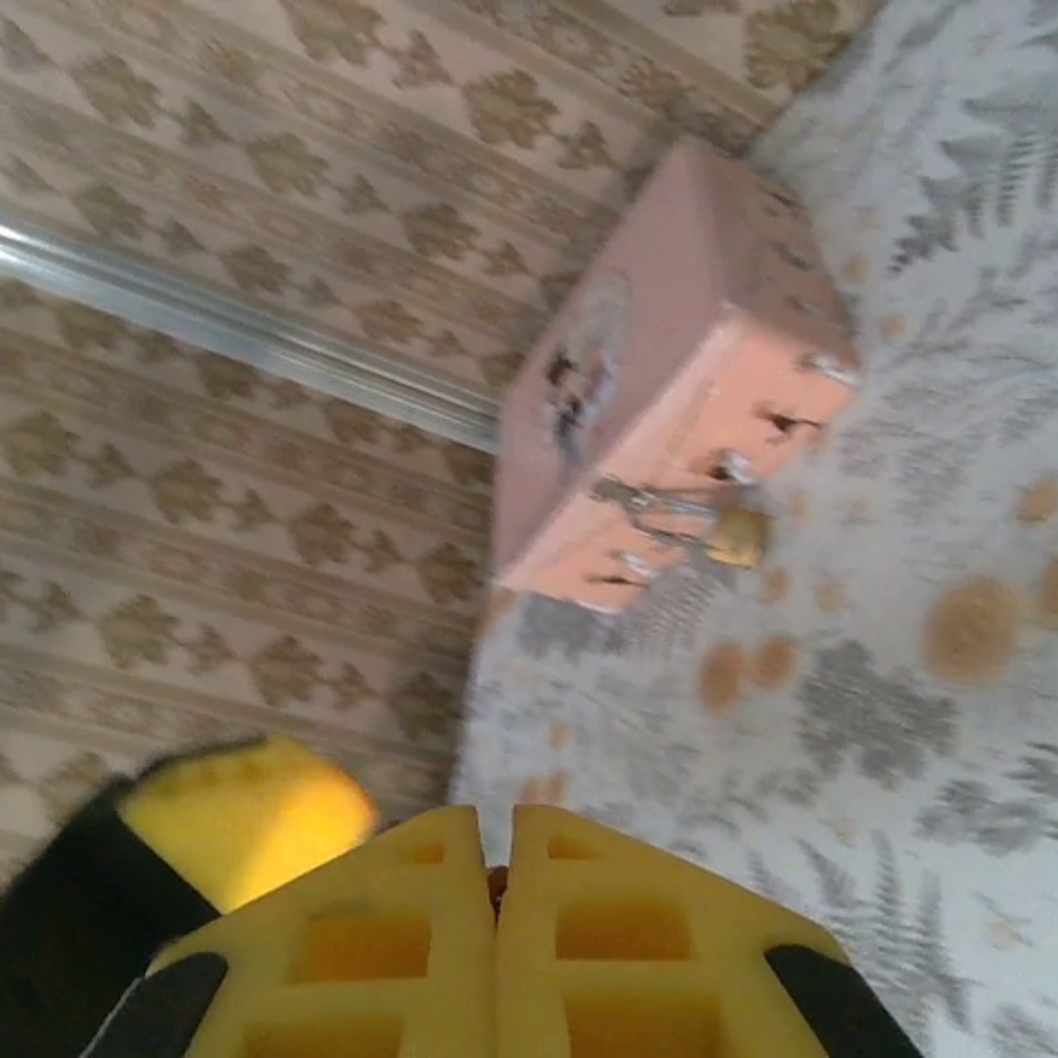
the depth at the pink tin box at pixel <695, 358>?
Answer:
~403 millimetres
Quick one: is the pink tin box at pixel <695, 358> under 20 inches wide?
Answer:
yes
